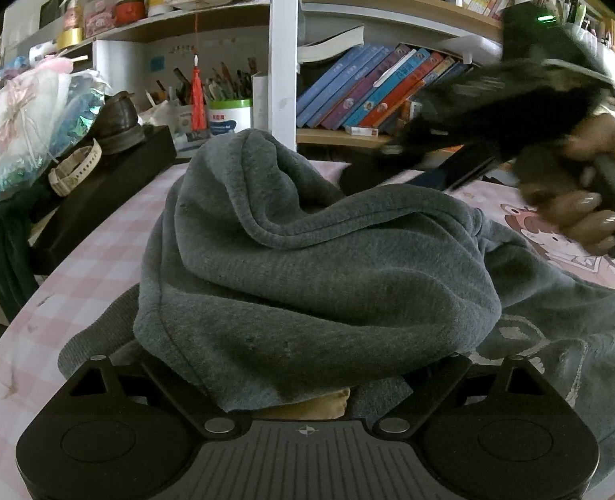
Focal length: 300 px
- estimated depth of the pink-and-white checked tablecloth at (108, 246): 24.8cm
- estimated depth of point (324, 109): 52.0cm
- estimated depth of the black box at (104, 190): 31.9cm
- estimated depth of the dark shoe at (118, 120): 35.3cm
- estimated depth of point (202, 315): 8.6cm
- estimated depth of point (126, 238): 26.0cm
